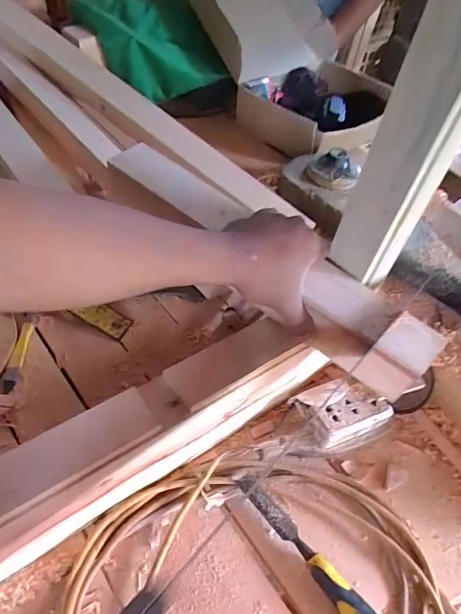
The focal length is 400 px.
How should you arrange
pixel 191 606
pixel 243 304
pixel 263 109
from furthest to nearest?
pixel 263 109
pixel 243 304
pixel 191 606

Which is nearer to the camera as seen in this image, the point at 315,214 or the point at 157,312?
the point at 157,312

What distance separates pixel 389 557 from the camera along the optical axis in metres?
0.44

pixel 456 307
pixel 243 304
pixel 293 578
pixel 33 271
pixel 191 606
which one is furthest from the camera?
pixel 456 307

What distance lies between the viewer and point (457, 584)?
437 mm

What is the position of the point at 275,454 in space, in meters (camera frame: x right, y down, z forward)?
(0.059, 0.200, 0.505)

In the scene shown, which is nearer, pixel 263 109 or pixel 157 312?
pixel 157 312

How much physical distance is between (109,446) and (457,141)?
0.41 metres

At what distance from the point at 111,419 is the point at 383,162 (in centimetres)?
35.2

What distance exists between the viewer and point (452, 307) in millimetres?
629

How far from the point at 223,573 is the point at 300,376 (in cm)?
26.8

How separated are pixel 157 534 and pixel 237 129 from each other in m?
0.85

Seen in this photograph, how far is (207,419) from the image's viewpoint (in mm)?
440

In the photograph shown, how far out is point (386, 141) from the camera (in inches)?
15.88

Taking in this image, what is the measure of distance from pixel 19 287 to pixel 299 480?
15.78 inches

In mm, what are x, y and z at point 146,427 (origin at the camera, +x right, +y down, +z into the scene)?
(-85, 124, 381)

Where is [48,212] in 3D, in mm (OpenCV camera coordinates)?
(-134, -63, 308)

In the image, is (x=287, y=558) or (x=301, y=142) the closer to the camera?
(x=287, y=558)

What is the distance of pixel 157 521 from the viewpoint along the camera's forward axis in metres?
0.44

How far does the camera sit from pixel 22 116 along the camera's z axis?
0.77 meters

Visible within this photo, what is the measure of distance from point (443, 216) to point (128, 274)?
718 mm

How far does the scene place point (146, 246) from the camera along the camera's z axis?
0.36 metres

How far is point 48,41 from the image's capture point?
2.658ft
